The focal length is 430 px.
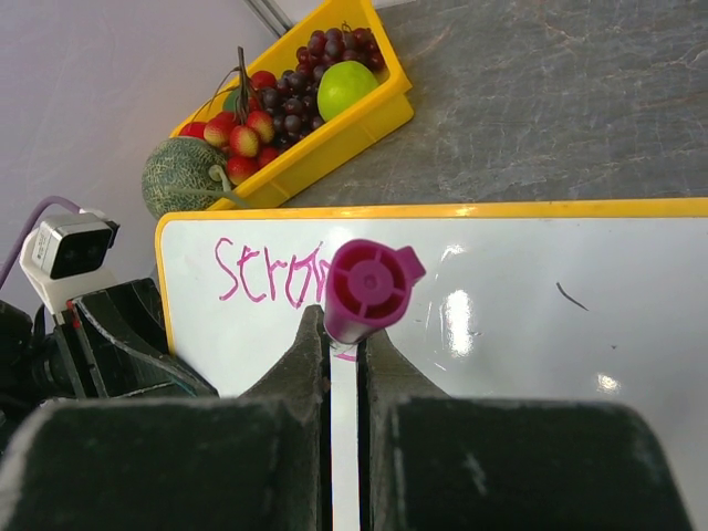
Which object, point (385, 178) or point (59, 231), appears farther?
point (385, 178)

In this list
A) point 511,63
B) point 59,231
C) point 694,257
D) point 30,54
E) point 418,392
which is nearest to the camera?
point 418,392

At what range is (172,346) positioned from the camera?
319 millimetres

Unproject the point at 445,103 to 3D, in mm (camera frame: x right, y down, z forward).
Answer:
(99, -173, 456)

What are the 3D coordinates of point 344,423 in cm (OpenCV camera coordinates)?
(-0.4, 8.0, 22.1)

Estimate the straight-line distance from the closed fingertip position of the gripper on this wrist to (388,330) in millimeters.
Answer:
55

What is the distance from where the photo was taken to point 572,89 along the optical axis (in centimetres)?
37.5

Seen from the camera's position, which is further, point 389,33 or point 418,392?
point 389,33

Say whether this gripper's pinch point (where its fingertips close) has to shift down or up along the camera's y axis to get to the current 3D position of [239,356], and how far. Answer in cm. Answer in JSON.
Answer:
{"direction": "down", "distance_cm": 3.9}

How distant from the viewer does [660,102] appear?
1.068 ft

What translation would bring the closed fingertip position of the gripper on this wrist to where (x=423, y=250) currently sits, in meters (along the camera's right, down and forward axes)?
(0.032, -0.025, 0.033)

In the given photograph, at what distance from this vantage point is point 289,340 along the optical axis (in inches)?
9.49

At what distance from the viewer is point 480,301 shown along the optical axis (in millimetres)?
170

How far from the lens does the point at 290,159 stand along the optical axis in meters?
0.469

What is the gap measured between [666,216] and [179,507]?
150 millimetres

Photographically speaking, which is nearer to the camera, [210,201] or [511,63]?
[511,63]

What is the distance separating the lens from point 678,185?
0.295 meters

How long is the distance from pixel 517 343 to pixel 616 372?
0.110 ft

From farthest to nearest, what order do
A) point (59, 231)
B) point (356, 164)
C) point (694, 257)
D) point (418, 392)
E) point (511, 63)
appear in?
point (356, 164), point (511, 63), point (59, 231), point (694, 257), point (418, 392)

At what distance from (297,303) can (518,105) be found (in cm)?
30.2

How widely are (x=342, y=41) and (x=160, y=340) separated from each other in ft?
1.264

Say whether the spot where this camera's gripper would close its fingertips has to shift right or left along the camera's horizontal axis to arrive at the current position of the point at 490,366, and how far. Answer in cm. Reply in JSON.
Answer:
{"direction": "right", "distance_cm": 5.7}

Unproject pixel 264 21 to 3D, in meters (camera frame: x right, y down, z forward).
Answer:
(-0.158, -0.443, 0.775)

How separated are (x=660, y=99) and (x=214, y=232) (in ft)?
1.127

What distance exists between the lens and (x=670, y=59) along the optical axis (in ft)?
1.101

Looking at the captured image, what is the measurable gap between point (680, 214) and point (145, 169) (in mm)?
535

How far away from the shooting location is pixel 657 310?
135 mm
